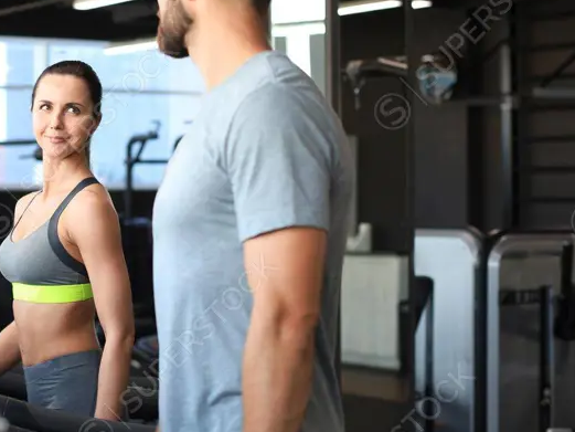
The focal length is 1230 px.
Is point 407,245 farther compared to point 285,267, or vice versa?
point 407,245

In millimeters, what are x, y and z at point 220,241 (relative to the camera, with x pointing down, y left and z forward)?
(31, 81, 1492)

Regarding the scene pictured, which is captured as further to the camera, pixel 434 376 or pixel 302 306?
pixel 434 376

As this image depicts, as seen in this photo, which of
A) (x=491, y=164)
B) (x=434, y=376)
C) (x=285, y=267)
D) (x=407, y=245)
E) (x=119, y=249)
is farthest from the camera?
(x=491, y=164)

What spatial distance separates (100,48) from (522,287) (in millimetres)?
9542

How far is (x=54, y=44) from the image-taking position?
14.1m

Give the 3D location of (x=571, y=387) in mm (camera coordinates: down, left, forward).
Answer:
(806, -1335, 6024)

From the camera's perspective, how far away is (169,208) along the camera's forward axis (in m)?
1.52

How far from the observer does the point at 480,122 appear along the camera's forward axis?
43.6ft

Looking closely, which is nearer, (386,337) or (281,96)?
(281,96)

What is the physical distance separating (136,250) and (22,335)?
7.34 metres

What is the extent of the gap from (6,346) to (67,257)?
0.28 metres

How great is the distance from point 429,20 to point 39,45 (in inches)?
174

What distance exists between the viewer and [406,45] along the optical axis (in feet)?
17.4

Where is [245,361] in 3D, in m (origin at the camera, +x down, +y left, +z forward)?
(0.17, 0.05, 1.44)

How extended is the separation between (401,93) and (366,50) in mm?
6072

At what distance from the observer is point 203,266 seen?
1.50 m

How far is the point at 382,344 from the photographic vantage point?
5519mm

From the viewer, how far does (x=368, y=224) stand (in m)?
5.86

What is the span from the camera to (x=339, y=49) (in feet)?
17.3

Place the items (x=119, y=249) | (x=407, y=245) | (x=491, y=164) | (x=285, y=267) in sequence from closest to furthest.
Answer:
(x=285, y=267) < (x=119, y=249) < (x=407, y=245) < (x=491, y=164)

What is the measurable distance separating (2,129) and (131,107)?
1.79 meters

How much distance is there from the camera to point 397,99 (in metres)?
5.92
